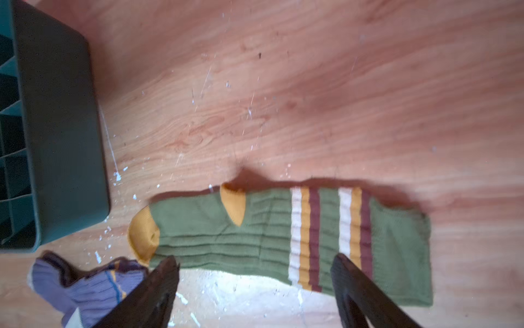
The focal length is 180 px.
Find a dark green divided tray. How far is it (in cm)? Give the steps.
Pixel: (53, 185)
Edges: (54, 19), (54, 239)
Apparent size = 239 - 19 = 220 px
Actual size ≈ 27.9 cm
Depth = focal length × actual size / apparent size = 180 × 27.9 / 220 = 22.8 cm
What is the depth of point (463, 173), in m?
0.147
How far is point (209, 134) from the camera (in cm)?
22.6
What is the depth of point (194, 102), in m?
0.232
